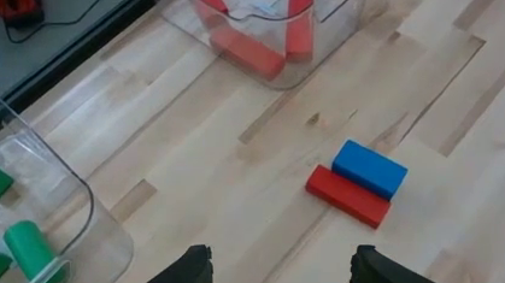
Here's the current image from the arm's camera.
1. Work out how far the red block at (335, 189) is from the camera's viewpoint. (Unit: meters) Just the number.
0.357
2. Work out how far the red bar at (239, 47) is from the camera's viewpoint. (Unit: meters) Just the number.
0.437
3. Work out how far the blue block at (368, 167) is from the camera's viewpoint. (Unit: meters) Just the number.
0.347
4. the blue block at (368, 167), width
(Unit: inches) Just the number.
1.3
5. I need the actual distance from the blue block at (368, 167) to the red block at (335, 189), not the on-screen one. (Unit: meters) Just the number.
0.034
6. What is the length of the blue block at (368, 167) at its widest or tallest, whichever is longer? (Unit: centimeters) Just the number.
6.1
